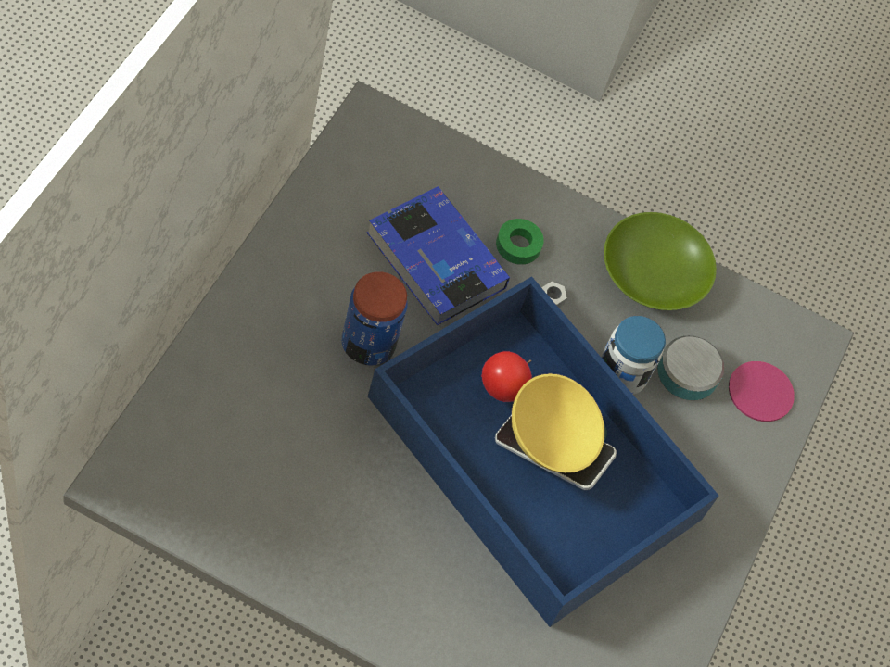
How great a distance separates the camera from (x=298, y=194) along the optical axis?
2364mm

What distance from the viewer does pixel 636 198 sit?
3.55 meters

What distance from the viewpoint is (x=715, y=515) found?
222.0cm

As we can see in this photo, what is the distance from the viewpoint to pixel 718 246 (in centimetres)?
352.4

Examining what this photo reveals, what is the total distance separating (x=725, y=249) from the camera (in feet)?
11.56

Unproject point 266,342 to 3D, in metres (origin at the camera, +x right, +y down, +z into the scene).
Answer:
(-0.233, 0.012, 2.240)

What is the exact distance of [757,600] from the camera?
313.9 cm

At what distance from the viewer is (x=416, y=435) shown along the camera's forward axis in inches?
84.81

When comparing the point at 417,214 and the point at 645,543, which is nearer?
the point at 645,543

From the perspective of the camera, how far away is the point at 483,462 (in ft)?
7.22

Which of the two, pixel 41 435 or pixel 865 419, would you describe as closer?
pixel 41 435

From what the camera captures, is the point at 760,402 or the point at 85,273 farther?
the point at 760,402

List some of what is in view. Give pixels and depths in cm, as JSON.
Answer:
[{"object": "bowl", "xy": [659, 260], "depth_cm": 240.2}, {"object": "can", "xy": [691, 368], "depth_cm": 228.5}]

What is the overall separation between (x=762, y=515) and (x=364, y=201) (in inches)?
27.05

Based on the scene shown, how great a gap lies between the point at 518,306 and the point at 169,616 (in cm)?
100.6

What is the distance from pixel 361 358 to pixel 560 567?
37.3 cm

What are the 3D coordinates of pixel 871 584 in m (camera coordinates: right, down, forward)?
(0.795, 0.467, 3.195)

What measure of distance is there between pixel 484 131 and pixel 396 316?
1485 mm
